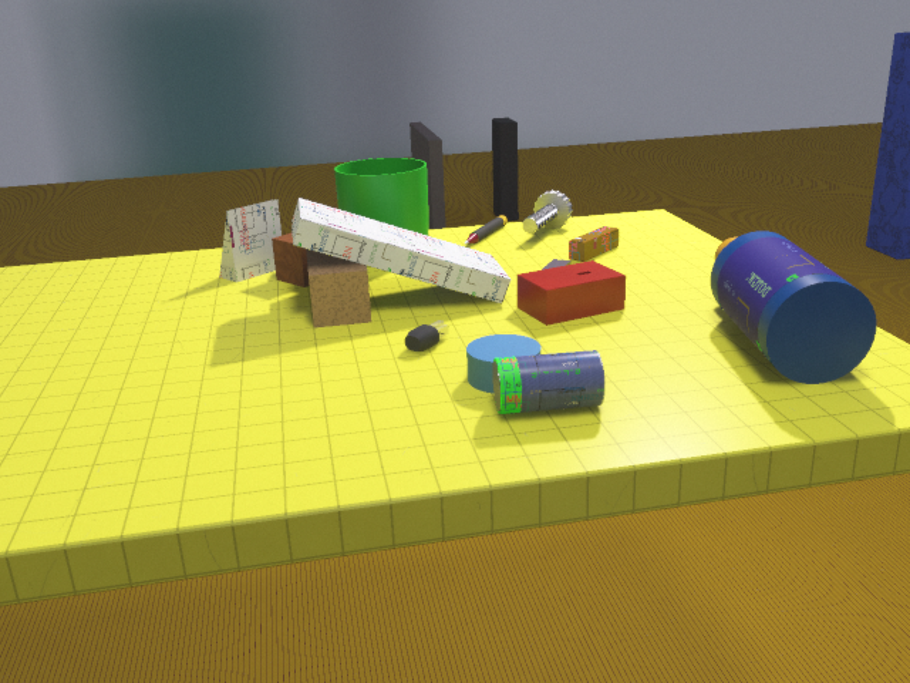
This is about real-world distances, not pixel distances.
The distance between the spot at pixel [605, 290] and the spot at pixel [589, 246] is 14 centimeters.
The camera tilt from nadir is 68°.
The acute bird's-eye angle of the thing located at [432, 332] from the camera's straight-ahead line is 36°.
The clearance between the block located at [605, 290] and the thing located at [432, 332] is 7 centimeters.
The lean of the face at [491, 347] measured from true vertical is 90°.
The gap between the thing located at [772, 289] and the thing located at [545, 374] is 10 centimeters.
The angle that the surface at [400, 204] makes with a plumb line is 1°.
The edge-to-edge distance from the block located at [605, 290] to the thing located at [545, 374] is 12 centimeters.
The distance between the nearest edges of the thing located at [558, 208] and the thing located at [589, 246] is 5 centimeters.
